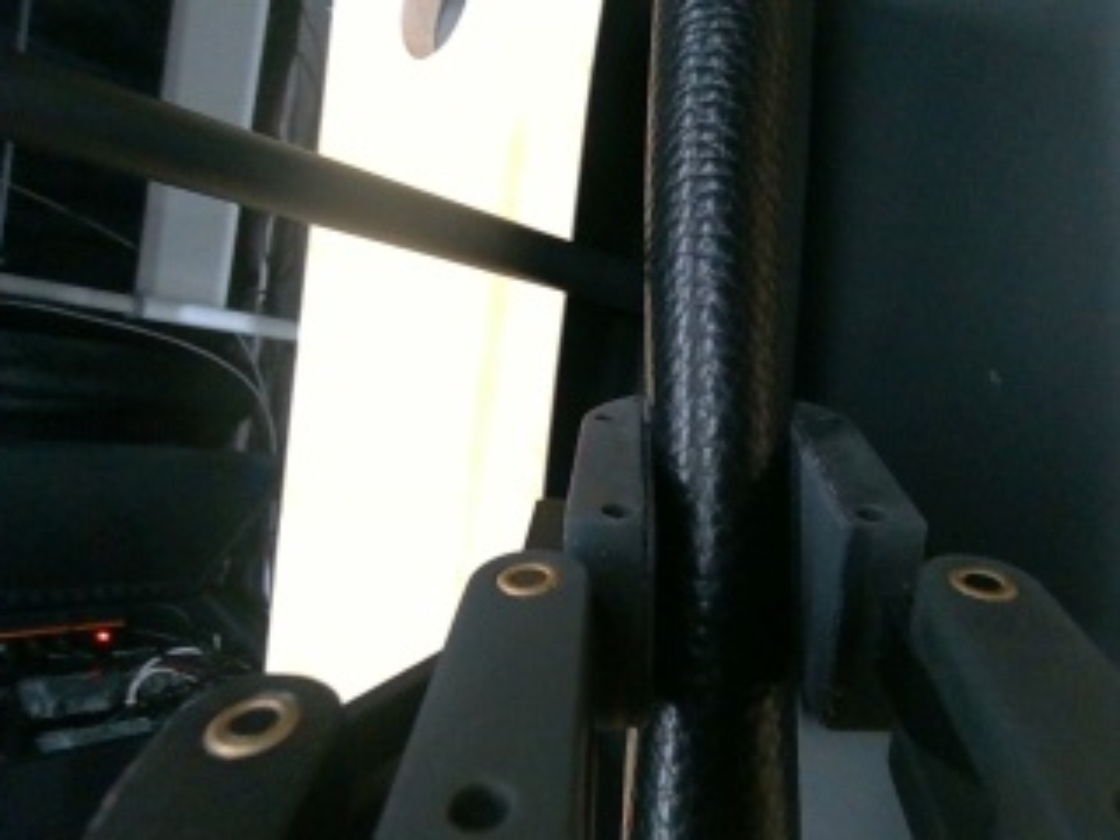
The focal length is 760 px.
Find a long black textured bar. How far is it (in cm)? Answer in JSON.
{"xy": [726, 110], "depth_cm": 9.6}
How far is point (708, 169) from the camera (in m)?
0.096
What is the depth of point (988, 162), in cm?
15.8
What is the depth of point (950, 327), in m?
0.162
